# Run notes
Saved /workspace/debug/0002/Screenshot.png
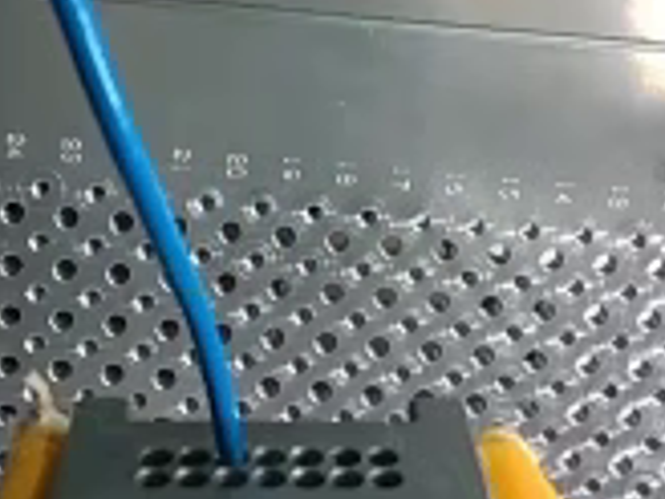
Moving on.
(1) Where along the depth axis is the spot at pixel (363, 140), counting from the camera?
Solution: About 17.4 in.
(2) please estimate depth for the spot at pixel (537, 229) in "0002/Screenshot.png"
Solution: About 18.0 in.
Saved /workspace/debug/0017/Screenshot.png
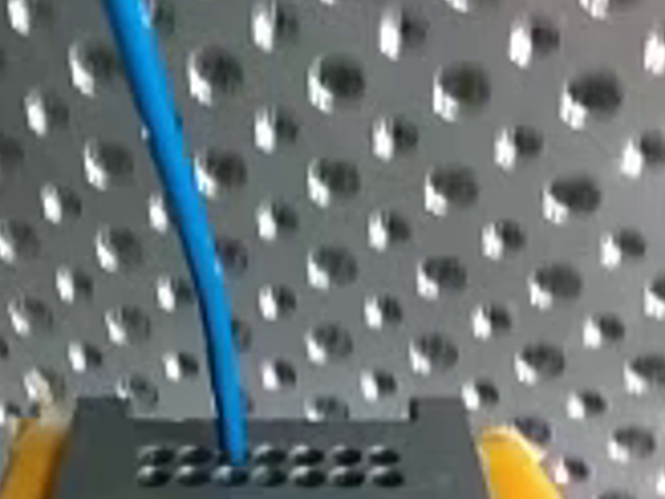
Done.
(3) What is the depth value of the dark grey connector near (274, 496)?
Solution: About 4.3 in.
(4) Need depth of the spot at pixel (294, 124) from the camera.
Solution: About 8.2 in.
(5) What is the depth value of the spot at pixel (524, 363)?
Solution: About 9.4 in.
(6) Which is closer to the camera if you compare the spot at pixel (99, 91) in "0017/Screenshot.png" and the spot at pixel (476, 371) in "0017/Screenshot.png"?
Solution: The spot at pixel (99, 91) in "0017/Screenshot.png".
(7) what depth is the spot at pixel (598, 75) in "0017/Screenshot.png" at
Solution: About 7.7 in.
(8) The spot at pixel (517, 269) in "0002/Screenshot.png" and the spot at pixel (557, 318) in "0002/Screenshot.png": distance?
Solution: About 1.0 in.
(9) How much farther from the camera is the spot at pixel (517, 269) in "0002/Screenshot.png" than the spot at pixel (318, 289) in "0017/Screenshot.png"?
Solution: 9.0 in.
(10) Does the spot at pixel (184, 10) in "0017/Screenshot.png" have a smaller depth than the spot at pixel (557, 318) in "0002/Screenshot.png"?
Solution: Yes.
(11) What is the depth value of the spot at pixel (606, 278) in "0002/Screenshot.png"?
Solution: About 18.2 in.
